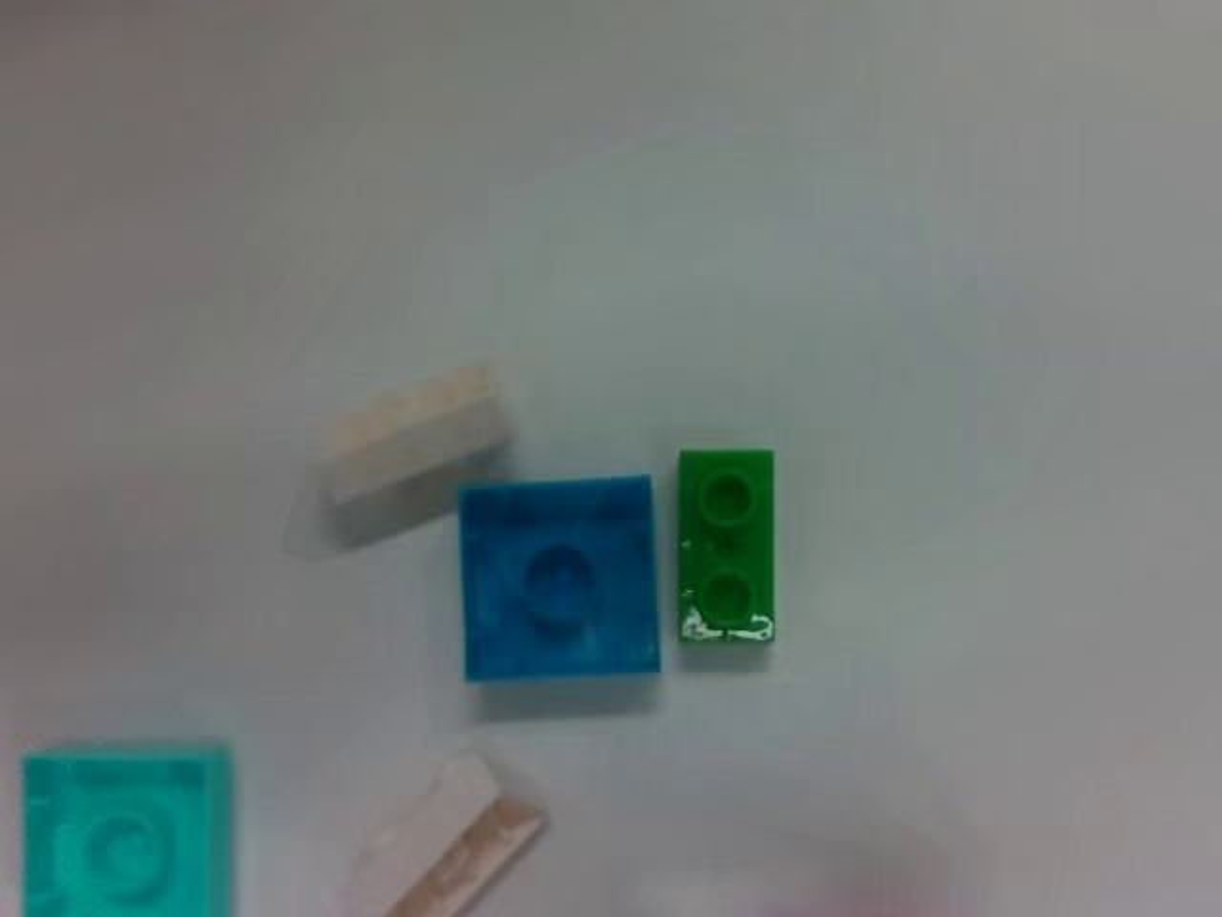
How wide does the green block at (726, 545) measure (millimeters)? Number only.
15

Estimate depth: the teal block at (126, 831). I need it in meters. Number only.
0.191

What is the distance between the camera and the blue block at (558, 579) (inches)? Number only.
7.5

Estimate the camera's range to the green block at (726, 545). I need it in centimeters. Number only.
18.7

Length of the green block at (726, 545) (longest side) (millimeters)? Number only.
31

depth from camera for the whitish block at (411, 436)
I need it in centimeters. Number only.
18.6

